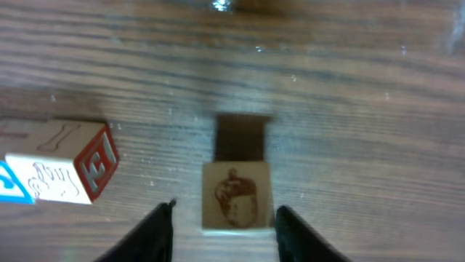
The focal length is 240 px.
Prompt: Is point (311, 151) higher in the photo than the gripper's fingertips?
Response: yes

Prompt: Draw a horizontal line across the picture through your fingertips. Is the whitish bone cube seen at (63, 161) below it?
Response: no

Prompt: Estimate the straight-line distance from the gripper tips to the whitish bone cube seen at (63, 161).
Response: roughly 74 millimeters

